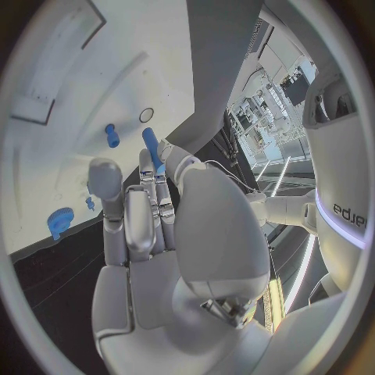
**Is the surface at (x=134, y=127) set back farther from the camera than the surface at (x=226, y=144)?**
Nope

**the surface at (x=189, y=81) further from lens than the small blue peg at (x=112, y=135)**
Yep

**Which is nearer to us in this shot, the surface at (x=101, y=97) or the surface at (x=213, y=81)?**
The surface at (x=101, y=97) is nearer.

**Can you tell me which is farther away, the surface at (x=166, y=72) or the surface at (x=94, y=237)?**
The surface at (x=94, y=237) is the more distant one.

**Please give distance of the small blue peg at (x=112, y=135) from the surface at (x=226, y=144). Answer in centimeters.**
Just about 69.4cm.

